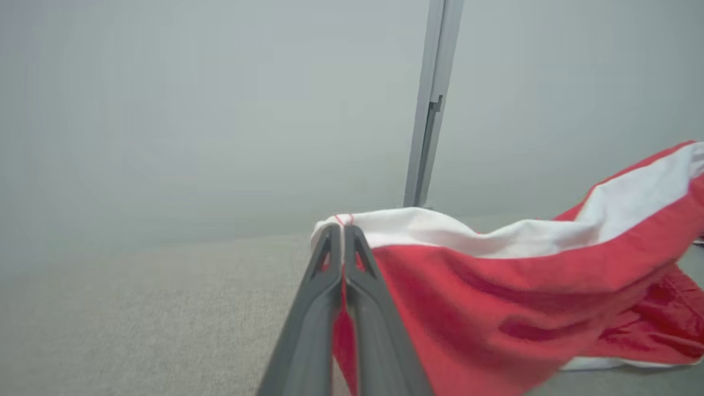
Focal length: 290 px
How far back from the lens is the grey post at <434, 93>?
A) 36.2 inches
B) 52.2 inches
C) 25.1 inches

C

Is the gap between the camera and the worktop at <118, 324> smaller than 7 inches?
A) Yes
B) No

B

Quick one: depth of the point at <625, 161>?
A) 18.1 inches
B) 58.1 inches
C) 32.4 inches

C

